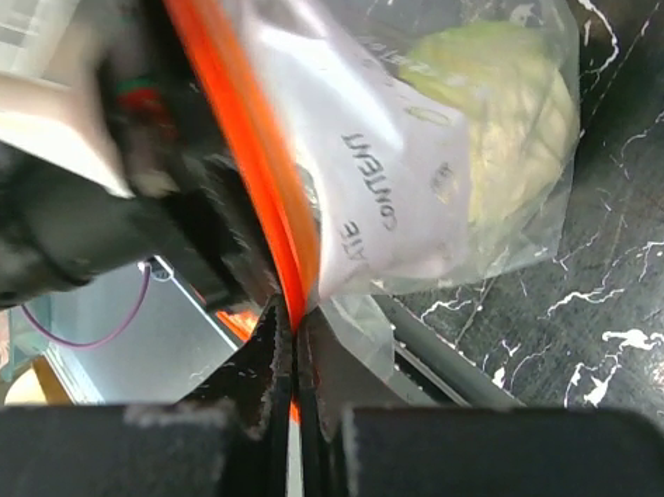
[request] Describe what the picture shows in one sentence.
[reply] A close-up view shows a gripper's dark jaws at the orange-red strip of a clear plastic bag containing a pale green item, with a black white-veined surface to the right and another dark mechanical device on the left.
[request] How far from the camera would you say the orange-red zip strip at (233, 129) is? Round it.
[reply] About 11 centimetres
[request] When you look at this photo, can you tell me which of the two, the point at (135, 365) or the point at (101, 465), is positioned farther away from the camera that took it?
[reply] The point at (135, 365)
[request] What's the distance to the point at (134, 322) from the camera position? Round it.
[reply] About 69 centimetres
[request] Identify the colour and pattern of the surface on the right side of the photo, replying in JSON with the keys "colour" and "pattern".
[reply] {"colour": "black", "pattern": "white marble-like veins"}
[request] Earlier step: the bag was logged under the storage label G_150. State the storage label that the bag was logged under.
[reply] The bag was logged under the storage label G_150.
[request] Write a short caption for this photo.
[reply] A black gripper holds the orange-red edge of a clear zip bag with something pale green inside.
